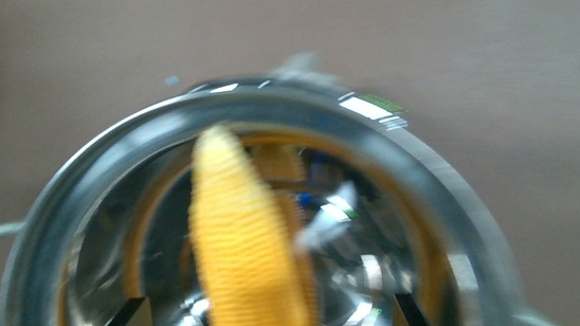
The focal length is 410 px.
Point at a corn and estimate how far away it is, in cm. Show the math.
Position in the image: (251, 278)
Edges: (201, 282), (294, 257)
Size in the image = √((294 - 201)² + (282 - 257)²) = 96 px
Physical size ≈ 4.5 cm
Distance = focal length · physical size / size in the image = 410 · 4.5 / 96 = 19.2 cm
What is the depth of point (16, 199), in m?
0.317
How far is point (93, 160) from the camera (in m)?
0.186
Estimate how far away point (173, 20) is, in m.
0.298
